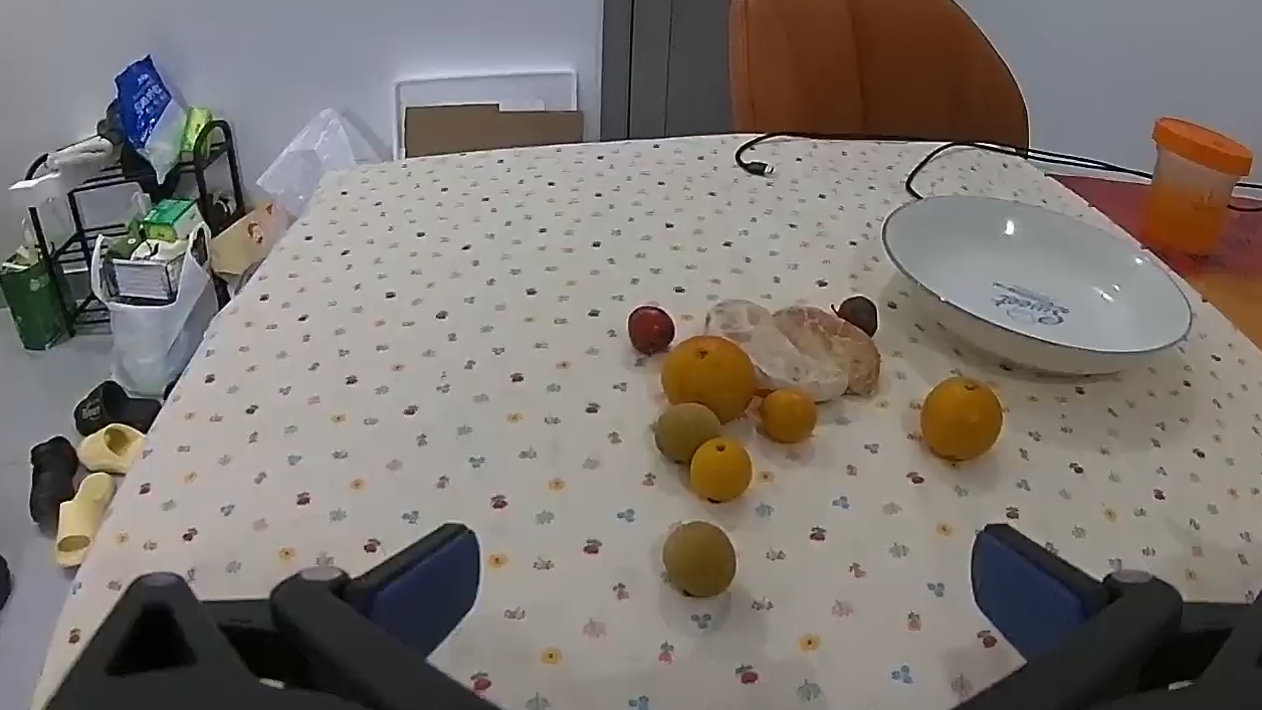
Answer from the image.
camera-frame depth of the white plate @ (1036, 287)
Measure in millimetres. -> Approximately 479 millimetres.
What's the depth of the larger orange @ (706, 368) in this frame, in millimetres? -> 328 millimetres.
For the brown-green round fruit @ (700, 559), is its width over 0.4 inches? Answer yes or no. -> Yes.
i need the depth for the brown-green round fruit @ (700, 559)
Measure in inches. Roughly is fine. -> I'd say 10 inches.
